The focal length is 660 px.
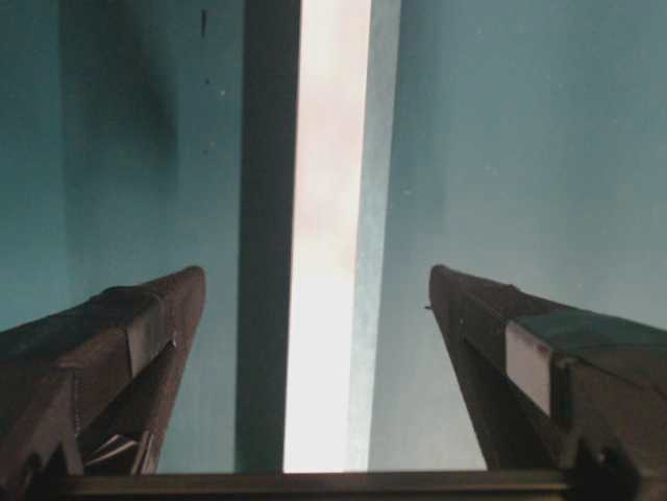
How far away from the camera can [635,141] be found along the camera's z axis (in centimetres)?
18.3

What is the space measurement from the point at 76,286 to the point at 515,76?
5.58 inches

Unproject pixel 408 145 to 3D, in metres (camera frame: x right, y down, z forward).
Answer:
(0.024, -0.028, 0.184)

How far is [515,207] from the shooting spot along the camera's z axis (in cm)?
18.7

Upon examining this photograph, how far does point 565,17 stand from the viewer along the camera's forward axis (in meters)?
0.175

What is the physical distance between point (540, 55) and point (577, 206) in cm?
4.4

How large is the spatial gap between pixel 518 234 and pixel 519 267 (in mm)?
10

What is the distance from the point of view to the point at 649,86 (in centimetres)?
18.0

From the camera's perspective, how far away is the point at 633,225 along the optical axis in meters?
0.190

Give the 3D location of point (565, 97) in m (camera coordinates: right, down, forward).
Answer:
(0.066, -0.040, 0.179)

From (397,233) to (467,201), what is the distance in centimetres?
2.1

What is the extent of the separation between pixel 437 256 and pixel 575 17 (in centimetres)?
7.4

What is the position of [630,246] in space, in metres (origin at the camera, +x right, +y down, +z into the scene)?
(0.089, 0.000, 0.191)

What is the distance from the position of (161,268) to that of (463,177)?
0.094 meters

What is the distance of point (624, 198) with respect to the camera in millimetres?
188

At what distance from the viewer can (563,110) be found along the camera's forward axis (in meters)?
0.180

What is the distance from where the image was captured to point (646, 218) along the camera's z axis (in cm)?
18.9

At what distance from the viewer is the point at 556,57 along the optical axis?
0.579 feet
